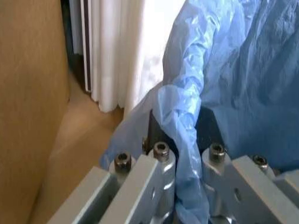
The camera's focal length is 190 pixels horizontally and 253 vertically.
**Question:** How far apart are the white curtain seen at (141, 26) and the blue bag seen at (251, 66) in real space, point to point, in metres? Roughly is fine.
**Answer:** About 0.20m.

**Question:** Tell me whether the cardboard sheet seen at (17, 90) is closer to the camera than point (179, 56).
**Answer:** No.

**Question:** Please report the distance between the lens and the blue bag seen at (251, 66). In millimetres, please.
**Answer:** About 186mm.

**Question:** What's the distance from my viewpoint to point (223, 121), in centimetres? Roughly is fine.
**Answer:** About 23cm.

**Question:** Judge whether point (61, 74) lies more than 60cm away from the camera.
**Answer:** No.

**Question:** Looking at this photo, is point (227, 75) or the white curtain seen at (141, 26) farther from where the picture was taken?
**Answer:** The white curtain seen at (141, 26).

